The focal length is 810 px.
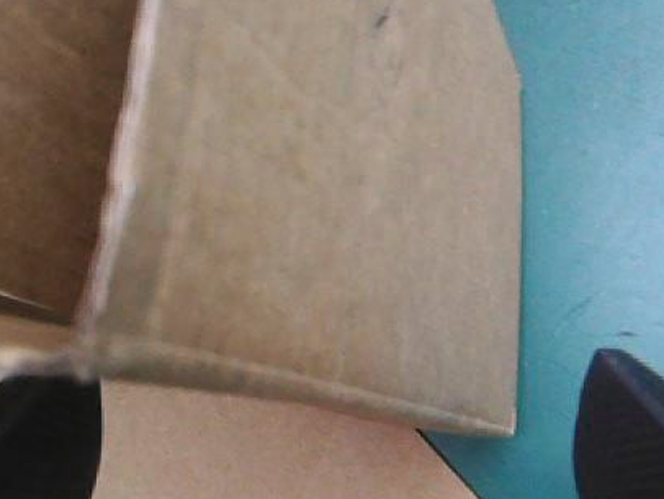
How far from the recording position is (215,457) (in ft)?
0.817

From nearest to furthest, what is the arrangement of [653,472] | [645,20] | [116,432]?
[653,472] < [645,20] < [116,432]

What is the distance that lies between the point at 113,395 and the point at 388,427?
0.092m

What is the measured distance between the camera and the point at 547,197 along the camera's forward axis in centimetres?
22.9

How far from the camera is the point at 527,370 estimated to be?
0.223m

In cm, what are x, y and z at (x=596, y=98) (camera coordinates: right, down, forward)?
(7.6, -4.3, 23.0)

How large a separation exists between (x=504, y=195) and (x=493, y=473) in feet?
0.248

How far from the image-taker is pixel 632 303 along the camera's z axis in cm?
21.7

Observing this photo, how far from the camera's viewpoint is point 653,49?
0.744ft

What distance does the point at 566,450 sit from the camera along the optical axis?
0.216 meters

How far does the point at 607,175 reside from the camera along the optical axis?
0.225 metres

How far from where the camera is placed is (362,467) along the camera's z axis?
23.3 centimetres

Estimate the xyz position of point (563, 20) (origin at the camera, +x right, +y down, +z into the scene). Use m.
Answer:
(0.069, -0.068, 0.237)

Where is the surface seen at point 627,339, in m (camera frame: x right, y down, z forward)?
(0.077, 0.023, 0.216)

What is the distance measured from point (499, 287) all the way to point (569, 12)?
9.5cm

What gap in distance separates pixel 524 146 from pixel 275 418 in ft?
0.357

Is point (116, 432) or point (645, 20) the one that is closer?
point (645, 20)

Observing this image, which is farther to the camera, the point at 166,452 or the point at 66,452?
the point at 166,452

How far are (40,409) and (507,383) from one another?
0.439ft

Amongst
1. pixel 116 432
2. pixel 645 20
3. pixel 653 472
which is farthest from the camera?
pixel 116 432

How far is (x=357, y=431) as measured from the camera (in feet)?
0.773
